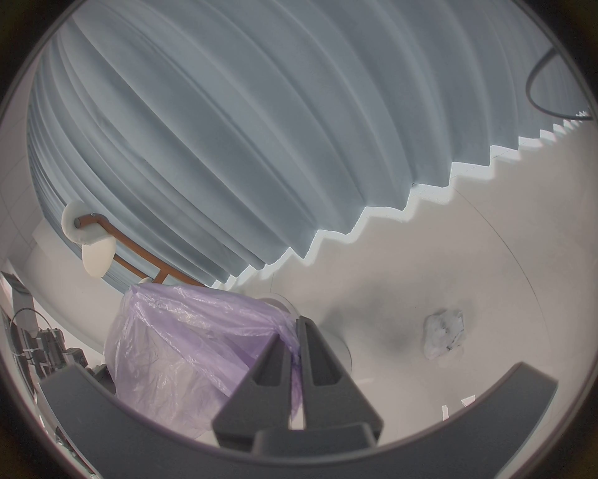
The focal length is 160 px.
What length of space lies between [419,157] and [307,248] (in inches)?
20.03

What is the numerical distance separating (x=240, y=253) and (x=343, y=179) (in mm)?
506

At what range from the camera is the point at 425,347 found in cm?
23.4

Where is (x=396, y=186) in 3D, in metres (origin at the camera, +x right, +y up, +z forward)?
(0.289, 0.163, 0.417)

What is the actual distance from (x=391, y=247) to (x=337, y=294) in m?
0.220

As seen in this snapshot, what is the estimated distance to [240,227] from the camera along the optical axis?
0.611 m

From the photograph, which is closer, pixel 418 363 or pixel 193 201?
pixel 418 363

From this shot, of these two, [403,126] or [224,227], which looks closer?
[403,126]

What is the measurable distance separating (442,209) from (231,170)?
66.2 centimetres

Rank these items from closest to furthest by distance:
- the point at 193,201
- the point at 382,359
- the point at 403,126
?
the point at 382,359, the point at 403,126, the point at 193,201

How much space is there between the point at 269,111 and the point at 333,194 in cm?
29.3

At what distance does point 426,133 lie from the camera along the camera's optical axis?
31.5 centimetres

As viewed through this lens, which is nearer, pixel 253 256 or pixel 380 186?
pixel 380 186

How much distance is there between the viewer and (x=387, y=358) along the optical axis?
0.927 feet

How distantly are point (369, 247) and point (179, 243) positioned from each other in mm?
862

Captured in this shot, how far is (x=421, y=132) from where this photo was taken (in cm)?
32.4

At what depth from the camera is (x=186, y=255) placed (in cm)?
74.8

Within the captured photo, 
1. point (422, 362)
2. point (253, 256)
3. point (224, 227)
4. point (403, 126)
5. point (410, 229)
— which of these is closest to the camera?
point (422, 362)

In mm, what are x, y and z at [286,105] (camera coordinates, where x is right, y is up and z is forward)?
(-33, 355, 344)

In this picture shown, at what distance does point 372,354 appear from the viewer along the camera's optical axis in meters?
0.309

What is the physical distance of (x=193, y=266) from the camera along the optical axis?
0.890 metres

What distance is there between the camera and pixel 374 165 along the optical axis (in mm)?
408

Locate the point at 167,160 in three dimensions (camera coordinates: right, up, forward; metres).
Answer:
(-0.442, 0.274, 0.414)
